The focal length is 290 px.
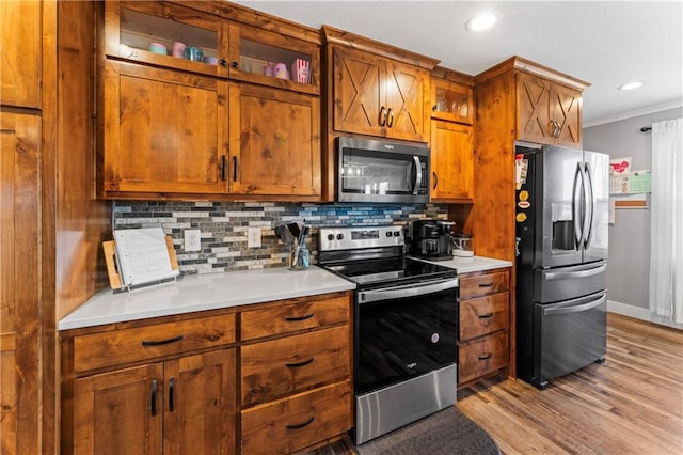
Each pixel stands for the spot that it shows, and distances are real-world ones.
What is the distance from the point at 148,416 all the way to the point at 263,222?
1180mm

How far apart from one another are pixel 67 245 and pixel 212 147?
30.6 inches

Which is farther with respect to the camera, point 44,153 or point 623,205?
point 623,205

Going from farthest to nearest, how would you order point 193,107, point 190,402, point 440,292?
point 440,292 > point 193,107 > point 190,402

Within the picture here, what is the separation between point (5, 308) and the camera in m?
1.01

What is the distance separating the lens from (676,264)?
3.12 meters

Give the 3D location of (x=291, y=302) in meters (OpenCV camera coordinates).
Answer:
(-0.25, 0.38, 1.45)

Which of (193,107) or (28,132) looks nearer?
(28,132)

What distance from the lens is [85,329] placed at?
1100 mm

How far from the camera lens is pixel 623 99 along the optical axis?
311 cm

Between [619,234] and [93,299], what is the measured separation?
5151mm

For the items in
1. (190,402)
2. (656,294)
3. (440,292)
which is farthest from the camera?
(656,294)

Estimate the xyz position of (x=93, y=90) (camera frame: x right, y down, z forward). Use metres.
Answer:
(-1.17, -0.65, 1.38)

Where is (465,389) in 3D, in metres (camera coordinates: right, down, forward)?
(0.94, 1.22, 2.20)

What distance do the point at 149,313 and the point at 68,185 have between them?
61 cm

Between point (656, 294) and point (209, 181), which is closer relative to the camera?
point (209, 181)

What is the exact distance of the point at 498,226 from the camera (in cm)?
237

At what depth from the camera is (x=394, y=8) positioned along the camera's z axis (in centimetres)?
163

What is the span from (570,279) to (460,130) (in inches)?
57.4

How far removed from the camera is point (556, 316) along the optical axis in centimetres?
219

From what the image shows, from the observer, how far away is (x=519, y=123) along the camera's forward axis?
224cm

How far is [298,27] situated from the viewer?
1786 millimetres

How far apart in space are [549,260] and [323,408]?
6.24ft
